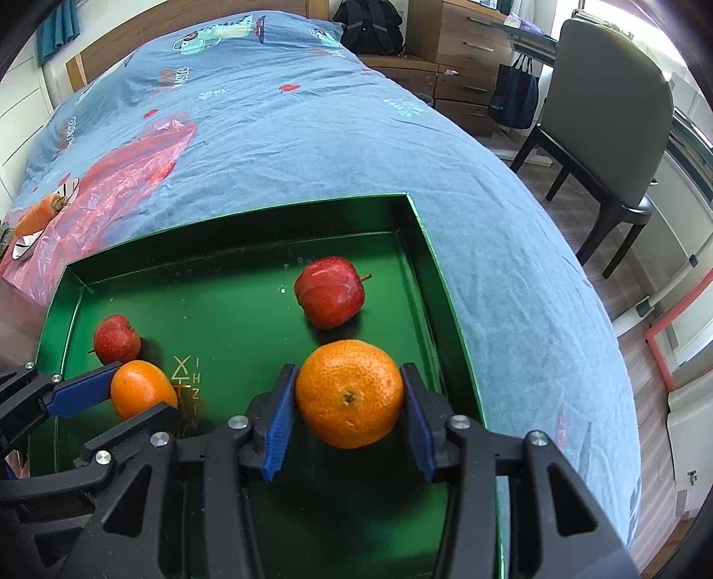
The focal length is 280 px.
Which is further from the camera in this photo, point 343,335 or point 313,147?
point 313,147

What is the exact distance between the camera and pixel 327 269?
13.0 cm

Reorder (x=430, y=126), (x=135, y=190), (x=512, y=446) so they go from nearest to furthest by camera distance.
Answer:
(x=512, y=446)
(x=135, y=190)
(x=430, y=126)

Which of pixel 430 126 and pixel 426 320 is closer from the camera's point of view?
pixel 426 320

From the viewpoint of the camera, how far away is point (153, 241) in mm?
155

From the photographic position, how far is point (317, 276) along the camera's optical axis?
0.421ft

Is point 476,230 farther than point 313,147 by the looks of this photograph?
No

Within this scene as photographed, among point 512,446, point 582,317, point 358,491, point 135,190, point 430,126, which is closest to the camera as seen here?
point 512,446

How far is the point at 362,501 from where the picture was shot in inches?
4.00

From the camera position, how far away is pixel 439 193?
0.654 ft

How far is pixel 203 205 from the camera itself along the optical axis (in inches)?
7.87

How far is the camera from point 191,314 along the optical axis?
15.3 centimetres

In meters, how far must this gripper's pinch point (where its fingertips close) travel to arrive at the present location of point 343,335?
0.023

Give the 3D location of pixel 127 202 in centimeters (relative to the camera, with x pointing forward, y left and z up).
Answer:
(20.2, 22.8, 9.9)

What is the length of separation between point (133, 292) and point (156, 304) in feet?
0.108

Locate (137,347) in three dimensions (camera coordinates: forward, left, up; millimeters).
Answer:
(131, 131, -31)

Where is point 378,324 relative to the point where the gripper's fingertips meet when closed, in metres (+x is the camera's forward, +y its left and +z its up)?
(0.019, -0.015, 0.023)

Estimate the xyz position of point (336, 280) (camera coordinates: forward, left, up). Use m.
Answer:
(0.127, 0.006, 0.008)

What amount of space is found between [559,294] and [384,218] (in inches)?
5.24

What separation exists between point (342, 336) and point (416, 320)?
0.138 feet

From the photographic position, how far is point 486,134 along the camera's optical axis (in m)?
1.284

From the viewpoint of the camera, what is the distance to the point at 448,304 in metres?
0.119

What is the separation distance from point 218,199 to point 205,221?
0.209 feet

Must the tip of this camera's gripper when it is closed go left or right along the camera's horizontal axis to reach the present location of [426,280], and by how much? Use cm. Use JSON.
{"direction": "right", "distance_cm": 4.1}

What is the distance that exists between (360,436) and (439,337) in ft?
0.215

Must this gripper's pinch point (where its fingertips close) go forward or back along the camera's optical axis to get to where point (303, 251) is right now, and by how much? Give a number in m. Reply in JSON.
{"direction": "forward", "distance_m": 0.046}

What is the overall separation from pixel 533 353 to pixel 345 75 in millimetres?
628
